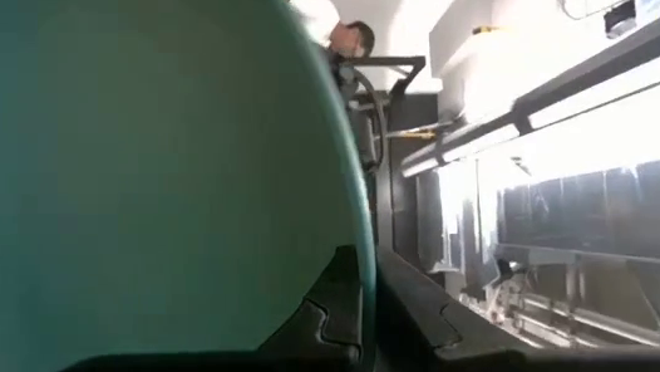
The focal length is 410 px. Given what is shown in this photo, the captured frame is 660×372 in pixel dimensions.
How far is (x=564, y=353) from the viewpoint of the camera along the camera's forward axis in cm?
3.6

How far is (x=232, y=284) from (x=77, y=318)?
0.062 meters

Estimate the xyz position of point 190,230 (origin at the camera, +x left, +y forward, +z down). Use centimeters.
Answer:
(4.8, 14.0, 1.5)

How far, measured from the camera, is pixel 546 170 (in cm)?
227.2

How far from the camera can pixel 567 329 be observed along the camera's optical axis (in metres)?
2.598

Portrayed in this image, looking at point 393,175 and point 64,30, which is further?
point 393,175

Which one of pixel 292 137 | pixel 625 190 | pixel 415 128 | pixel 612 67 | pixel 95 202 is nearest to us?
pixel 292 137

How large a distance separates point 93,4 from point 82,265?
8.9cm

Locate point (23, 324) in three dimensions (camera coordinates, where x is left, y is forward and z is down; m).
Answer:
(0.113, 0.150, 0.051)

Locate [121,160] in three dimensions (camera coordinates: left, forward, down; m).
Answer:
(0.071, 0.139, -0.009)

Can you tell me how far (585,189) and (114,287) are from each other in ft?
7.423

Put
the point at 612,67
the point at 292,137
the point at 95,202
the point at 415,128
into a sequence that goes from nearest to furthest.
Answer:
1. the point at 292,137
2. the point at 95,202
3. the point at 612,67
4. the point at 415,128

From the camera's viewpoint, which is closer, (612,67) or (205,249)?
(205,249)

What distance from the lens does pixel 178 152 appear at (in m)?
0.135

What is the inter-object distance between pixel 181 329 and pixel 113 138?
0.071m

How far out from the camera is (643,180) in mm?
1660

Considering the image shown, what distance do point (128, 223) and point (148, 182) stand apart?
0.056ft

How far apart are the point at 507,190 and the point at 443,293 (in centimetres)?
281.9

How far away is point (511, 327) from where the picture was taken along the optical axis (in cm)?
318.9

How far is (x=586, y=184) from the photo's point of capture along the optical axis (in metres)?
1.966

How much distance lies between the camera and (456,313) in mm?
69

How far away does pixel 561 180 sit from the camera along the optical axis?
7.042ft
